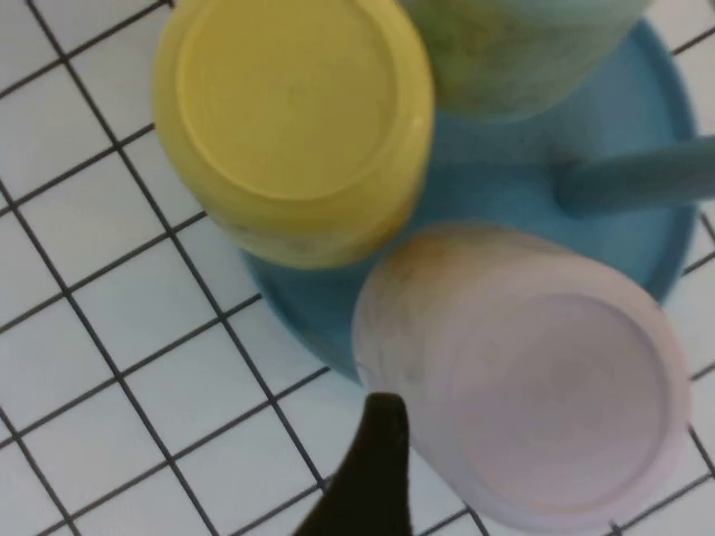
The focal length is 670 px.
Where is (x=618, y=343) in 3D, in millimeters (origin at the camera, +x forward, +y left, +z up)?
(136, -53, -13)

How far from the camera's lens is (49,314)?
288 millimetres

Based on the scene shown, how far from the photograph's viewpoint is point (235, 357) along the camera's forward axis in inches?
11.41

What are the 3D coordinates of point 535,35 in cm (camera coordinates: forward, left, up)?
(16.9, -4.5, 6.0)

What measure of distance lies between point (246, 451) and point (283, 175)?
178mm

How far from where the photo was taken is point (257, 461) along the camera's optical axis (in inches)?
11.45

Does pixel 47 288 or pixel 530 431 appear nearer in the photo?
pixel 530 431

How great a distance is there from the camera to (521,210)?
0.946 ft

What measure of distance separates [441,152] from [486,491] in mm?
180

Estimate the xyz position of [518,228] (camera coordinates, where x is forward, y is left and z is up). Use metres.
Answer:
(0.289, -0.071, 0.021)

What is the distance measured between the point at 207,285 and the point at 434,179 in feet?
0.352

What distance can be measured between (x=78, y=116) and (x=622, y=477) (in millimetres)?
252

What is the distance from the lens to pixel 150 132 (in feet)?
0.945

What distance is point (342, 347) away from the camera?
287mm

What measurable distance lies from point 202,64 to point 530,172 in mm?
180

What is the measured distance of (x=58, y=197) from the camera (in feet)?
0.943

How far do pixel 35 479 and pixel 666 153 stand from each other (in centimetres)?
27.3

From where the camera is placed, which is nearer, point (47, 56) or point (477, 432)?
point (477, 432)

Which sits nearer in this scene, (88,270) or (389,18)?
(389,18)

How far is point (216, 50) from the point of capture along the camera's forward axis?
0.143 m

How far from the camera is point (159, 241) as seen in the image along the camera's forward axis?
28.9 centimetres
